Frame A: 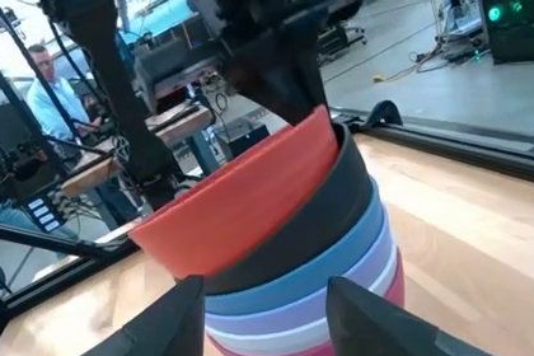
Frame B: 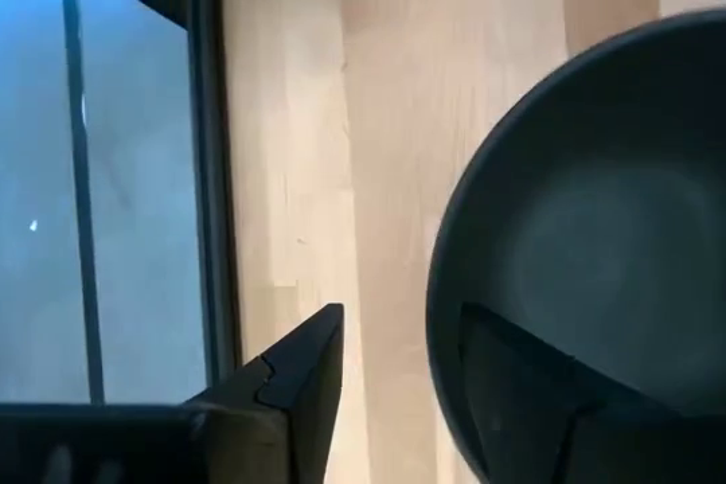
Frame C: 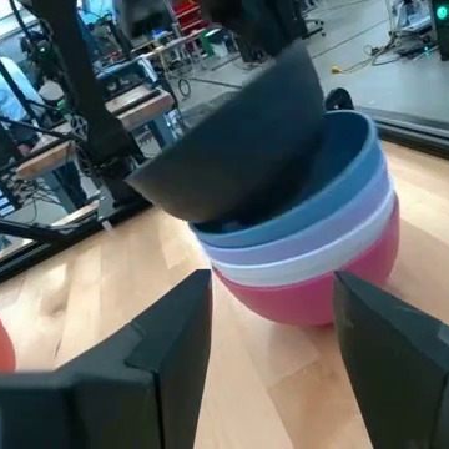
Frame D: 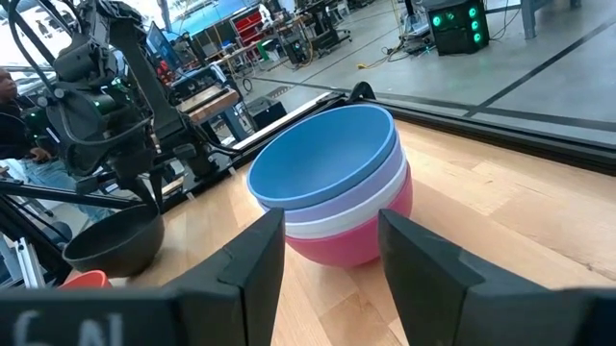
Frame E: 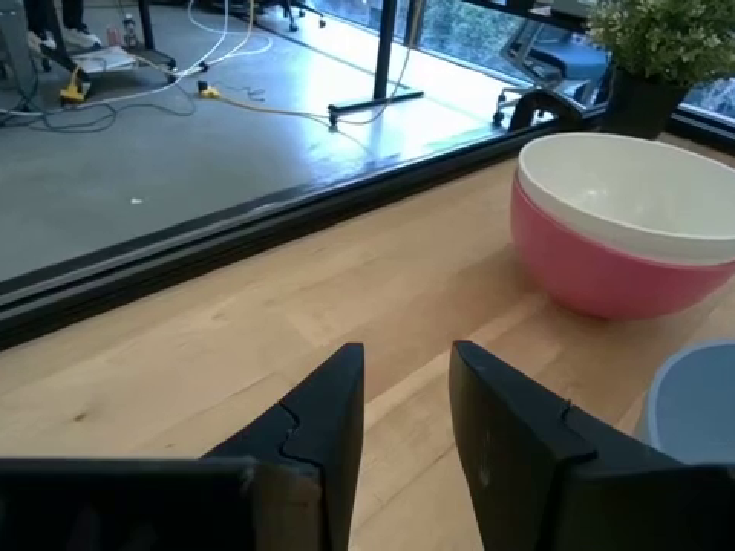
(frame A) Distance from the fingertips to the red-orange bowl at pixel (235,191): 9.8cm.
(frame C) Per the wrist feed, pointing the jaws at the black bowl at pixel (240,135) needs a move up.
